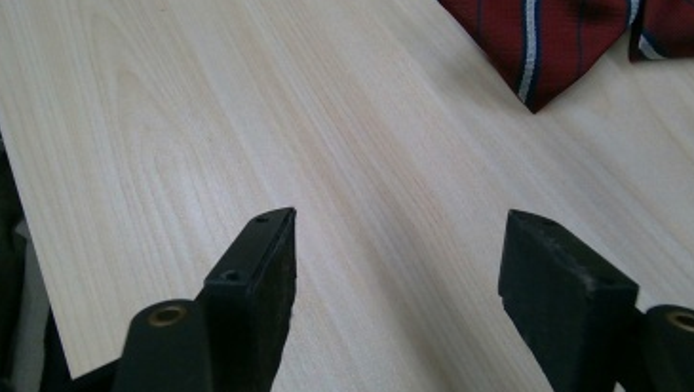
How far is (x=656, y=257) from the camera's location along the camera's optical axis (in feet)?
0.458

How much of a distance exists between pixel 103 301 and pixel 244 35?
0.135 m

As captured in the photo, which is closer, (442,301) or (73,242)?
(442,301)

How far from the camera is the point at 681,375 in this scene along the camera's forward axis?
2.04 inches

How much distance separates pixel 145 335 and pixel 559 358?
7.2cm

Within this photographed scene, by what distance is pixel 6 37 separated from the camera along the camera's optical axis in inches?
9.09

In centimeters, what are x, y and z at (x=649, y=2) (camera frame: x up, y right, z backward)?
(7.0, 10.9, -14.7)

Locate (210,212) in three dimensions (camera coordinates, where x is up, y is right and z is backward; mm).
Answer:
(-7, -58, -177)

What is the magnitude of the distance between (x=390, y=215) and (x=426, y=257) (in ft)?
0.070

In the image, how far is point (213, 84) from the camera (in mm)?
195

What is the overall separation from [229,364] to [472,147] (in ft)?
0.411

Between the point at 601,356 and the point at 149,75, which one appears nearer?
the point at 601,356

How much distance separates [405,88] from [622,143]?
8.6cm

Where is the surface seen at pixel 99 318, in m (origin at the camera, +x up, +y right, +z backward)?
(-0.051, -0.103, -0.173)

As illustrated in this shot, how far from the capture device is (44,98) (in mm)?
213

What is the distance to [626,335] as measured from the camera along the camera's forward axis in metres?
0.067

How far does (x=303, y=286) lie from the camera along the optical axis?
0.160m

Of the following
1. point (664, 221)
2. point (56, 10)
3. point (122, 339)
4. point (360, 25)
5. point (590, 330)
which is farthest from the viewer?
point (56, 10)

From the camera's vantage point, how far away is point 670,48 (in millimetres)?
151

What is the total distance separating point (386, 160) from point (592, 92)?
0.085m

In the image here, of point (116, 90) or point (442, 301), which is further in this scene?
point (116, 90)

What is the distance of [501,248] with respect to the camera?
5.92 inches

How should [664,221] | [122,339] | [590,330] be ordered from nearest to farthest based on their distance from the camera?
[590,330]
[664,221]
[122,339]
